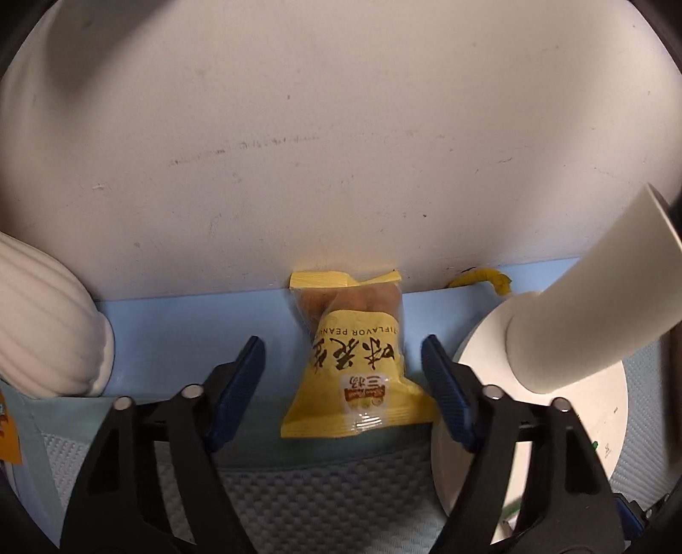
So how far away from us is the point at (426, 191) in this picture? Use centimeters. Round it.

Estimated at 12 centimeters.

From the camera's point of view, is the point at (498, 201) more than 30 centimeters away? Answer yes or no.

No

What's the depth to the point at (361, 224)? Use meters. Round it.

0.13 meters from the camera.

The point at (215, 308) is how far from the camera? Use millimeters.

Looks like 148 millimeters.

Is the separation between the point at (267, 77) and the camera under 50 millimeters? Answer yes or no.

No

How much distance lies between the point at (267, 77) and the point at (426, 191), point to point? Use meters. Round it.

About 0.09 meters apart.

